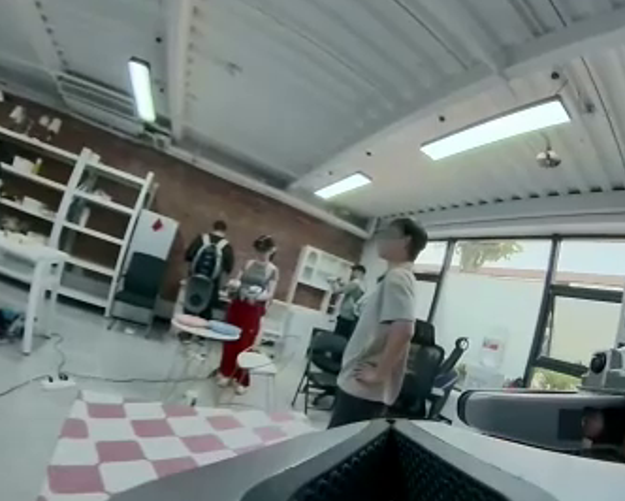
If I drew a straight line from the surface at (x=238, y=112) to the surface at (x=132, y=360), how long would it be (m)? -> 2.96
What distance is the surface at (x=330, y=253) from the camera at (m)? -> 5.35
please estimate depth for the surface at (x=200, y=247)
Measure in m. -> 3.89
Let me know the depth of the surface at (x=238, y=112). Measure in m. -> 3.43
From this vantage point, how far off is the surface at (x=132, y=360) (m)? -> 2.60
